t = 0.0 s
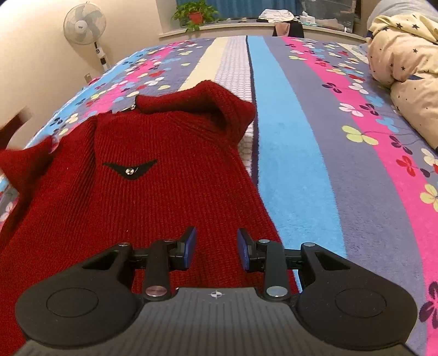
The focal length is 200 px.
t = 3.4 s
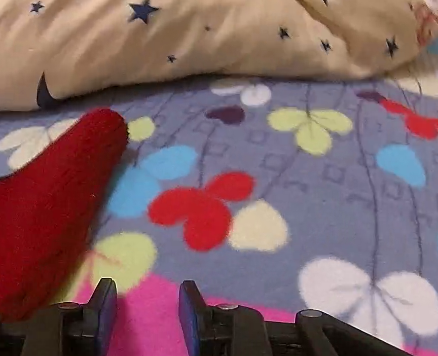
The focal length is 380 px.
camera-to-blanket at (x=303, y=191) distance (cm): 22.4
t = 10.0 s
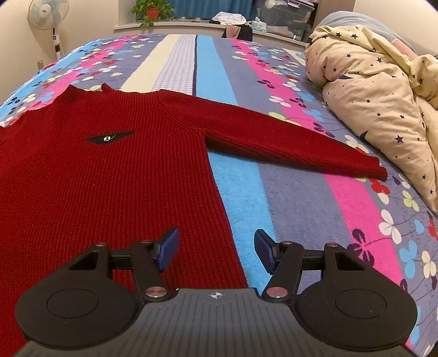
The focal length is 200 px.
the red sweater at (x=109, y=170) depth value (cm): 24.7
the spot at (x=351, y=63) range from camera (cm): 43.1
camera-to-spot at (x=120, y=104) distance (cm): 35.0
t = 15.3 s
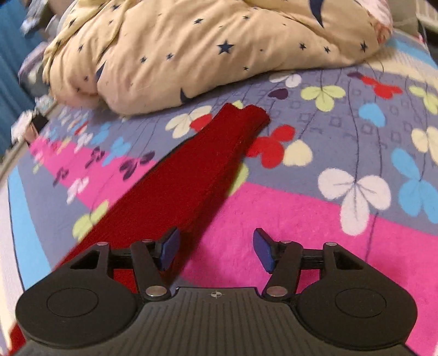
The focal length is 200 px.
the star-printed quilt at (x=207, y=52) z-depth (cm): 26.6
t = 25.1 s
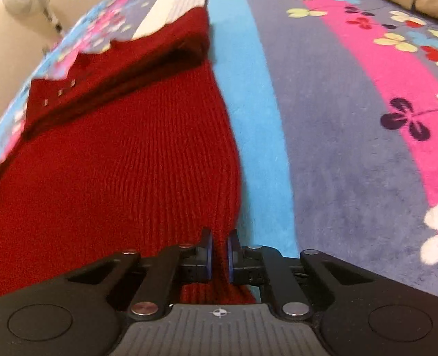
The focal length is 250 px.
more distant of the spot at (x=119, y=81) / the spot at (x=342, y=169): spot at (x=119, y=81)
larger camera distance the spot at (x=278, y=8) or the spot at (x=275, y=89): spot at (x=278, y=8)
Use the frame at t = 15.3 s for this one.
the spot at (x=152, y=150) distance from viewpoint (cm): 30.1
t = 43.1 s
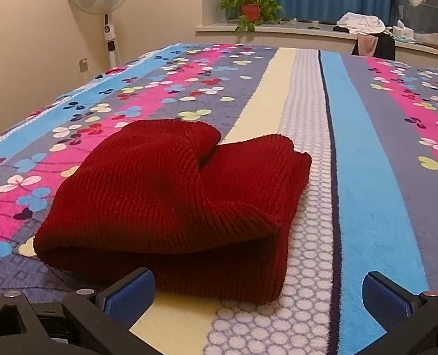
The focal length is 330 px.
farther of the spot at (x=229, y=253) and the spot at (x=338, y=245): spot at (x=338, y=245)
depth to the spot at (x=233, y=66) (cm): 117.8
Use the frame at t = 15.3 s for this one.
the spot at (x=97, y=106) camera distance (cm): 46.6
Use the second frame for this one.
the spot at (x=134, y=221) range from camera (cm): 20.2
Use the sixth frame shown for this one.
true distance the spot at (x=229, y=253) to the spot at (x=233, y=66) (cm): 101.2
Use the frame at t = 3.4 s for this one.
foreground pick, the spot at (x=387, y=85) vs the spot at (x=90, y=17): spot at (x=90, y=17)
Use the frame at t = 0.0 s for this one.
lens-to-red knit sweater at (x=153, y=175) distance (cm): 25.3
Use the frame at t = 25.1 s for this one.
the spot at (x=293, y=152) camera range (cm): 23.7
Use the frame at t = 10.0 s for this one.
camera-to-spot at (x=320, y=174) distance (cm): 32.9
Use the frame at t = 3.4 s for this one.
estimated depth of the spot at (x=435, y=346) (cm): 13.8
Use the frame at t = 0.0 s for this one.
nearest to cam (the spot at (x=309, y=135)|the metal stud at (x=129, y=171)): metal stud at (x=129, y=171)
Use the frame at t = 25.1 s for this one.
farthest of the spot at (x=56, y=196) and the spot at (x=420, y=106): spot at (x=56, y=196)
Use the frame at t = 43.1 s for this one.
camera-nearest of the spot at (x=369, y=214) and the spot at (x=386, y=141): spot at (x=369, y=214)
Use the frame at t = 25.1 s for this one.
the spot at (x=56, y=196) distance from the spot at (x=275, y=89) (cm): 30.3
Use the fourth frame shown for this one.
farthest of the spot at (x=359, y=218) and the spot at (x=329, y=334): spot at (x=359, y=218)
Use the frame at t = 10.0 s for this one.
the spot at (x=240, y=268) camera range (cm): 18.8
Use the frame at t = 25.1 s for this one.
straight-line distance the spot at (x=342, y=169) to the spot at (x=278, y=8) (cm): 41.8
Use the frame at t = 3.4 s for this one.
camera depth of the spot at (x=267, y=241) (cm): 19.1
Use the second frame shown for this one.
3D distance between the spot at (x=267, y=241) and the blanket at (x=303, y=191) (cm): 4.9
